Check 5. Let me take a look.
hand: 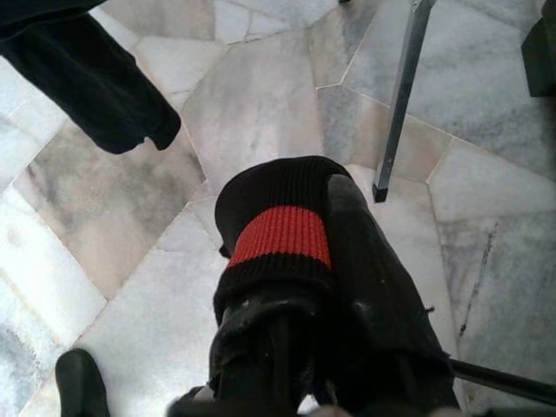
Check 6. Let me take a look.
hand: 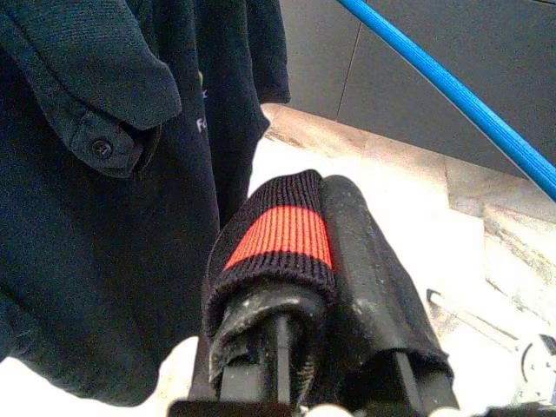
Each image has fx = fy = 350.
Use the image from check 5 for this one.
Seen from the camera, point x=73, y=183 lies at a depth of 28 inches.
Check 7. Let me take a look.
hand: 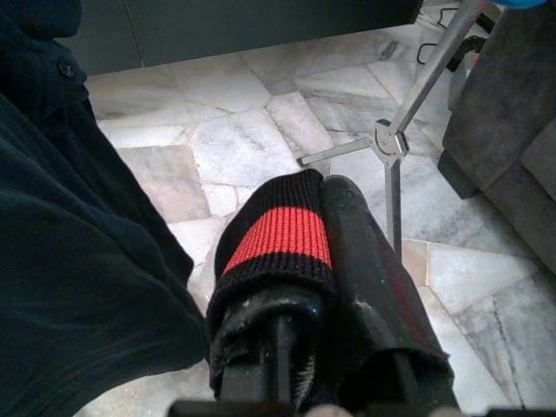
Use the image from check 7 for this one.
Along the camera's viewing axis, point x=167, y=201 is 35 inches out.
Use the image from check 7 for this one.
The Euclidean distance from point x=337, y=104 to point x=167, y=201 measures 24 inches.
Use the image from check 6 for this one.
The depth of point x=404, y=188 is 39 inches.
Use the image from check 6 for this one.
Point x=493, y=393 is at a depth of 28 inches.
